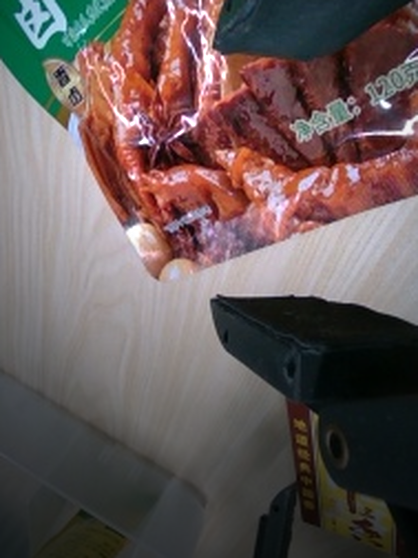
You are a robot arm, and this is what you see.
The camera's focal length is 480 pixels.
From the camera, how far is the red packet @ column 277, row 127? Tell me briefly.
Depth: 15.1 cm.
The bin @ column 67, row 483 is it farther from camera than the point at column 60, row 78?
yes
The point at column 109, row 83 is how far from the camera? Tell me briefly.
Estimated at 16.8 cm.
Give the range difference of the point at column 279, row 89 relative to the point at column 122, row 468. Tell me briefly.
Something like -21.6 cm.
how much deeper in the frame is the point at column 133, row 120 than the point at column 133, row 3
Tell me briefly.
2.8 cm.
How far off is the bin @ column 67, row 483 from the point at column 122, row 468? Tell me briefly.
3.9 cm
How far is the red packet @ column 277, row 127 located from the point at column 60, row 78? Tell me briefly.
Roughly 8.9 cm.
